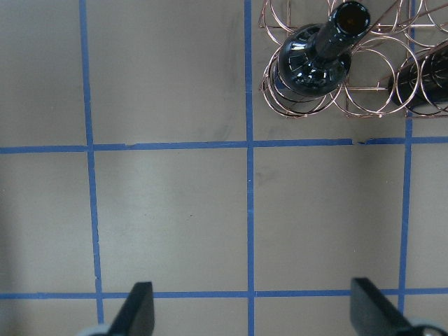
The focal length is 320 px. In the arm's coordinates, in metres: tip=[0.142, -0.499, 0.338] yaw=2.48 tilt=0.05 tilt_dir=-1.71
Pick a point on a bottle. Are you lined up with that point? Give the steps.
Bottle: pixel (315, 56)
Going straight down, the gripper lands at: (239, 194)
Gap right in the image ~ 0.066 m
Gap up in the image ~ 0.149 m
Image right, in the arm's axes = (cos(yaw), sin(yaw)) = (cos(2.48), sin(2.48)) = (-0.789, 0.614)
Image up, in the arm's axes = (-sin(yaw), cos(yaw)) = (-0.614, -0.789)
Move = gap right * image right + gap up * image up = 0.066 * (-0.789, 0.614) + 0.149 * (-0.614, -0.789) = (-0.144, -0.077) m
Goal = tip + move = (0.142, -0.499) + (-0.144, -0.077) = (-0.002, -0.576) m
Distance to move = sqrt((-0.144)**2 + (-0.077)**2) = 0.163 m
Lined up (within 0.02 m)? 0.163 >= 0.02, so no
